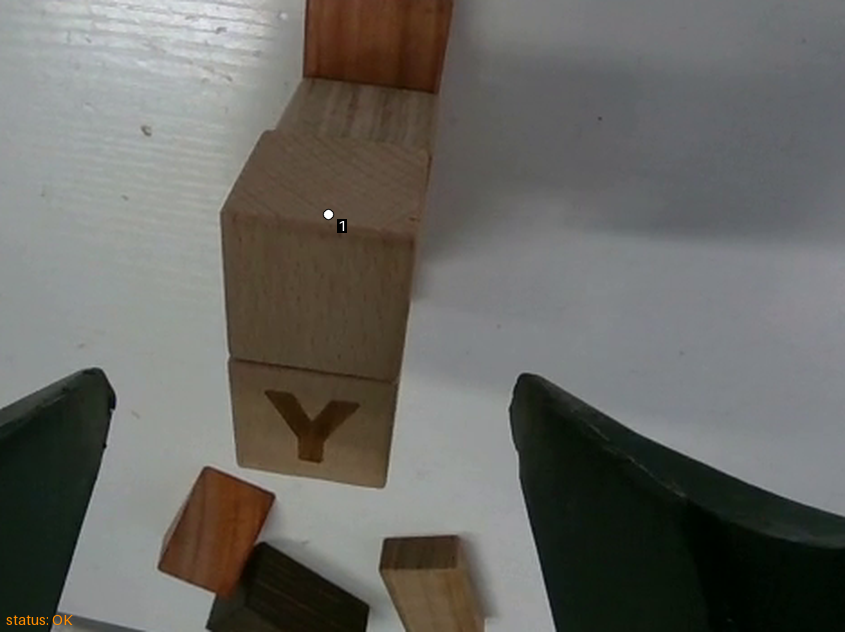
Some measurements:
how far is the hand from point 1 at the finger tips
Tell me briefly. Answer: 5.2 centimetres from the fingertips.
